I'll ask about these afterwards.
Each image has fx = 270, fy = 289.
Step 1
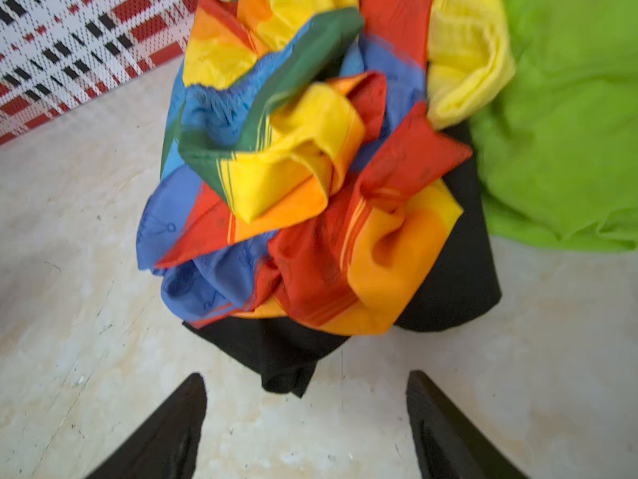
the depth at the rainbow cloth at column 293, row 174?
About 0.122 m.
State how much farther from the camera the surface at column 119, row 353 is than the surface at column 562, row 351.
The surface at column 119, row 353 sits 0.093 m further back.
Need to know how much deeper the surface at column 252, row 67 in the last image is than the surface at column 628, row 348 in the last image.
Roughly 0.058 m.
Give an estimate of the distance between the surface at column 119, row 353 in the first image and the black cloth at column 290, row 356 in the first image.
0.188 m
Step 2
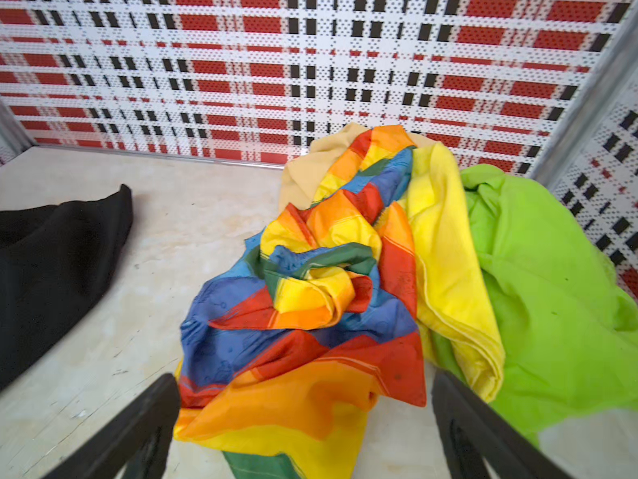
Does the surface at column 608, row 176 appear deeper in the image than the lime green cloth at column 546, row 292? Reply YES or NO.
YES
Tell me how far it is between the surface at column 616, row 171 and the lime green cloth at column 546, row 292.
approx 0.342 m
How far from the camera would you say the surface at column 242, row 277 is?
The camera is 0.308 m from the surface at column 242, row 277.
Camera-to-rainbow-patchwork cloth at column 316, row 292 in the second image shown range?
The depth is 0.241 m.
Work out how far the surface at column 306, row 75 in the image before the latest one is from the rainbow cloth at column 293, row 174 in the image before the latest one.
0.049 m
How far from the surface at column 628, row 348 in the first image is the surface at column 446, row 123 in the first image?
I'd say 0.146 m.
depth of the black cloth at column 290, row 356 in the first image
0.167 m from the camera.
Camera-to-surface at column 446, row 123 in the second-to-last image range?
Close to 0.122 m.
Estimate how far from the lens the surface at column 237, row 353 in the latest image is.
About 0.254 m from the camera.
